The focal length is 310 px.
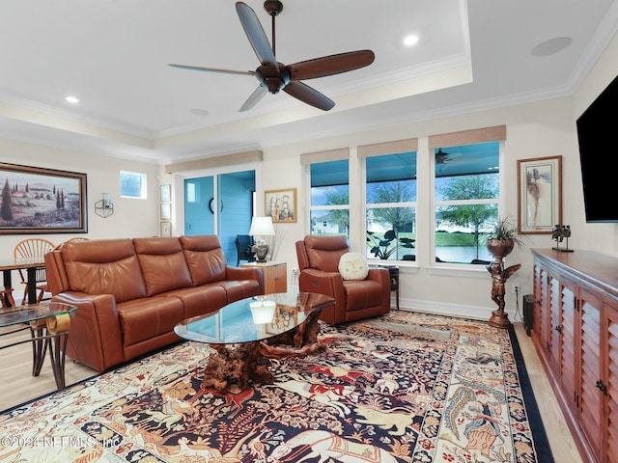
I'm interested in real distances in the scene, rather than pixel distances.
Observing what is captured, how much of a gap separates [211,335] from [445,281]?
122 inches

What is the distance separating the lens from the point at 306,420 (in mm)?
1781

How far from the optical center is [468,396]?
2002mm

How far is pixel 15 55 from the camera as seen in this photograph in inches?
120

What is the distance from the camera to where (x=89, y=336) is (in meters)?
2.36

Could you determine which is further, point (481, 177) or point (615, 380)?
point (481, 177)

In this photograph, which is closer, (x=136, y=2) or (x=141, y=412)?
(x=141, y=412)

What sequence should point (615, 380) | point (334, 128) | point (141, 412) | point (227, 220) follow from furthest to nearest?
point (227, 220), point (334, 128), point (141, 412), point (615, 380)

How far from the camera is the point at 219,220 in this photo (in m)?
6.21

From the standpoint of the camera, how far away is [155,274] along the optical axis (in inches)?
129

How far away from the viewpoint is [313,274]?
11.8 feet

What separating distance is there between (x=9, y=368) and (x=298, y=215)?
3.63 metres

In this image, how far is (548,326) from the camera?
7.39ft

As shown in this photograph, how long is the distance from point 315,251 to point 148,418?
2.64 metres

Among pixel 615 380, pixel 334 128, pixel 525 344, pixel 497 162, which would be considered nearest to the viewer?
pixel 615 380

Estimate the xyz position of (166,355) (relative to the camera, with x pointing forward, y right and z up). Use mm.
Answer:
(2701, -1227, -1069)

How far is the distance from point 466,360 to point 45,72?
16.5ft

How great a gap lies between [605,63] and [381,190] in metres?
2.55

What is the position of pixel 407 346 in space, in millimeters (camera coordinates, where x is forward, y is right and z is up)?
(2816, 881, -1037)

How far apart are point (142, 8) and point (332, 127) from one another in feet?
8.77

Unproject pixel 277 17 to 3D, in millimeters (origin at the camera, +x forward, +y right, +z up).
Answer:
(2553, -256, 1742)

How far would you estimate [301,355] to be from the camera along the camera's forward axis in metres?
2.55

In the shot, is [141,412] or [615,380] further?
[141,412]
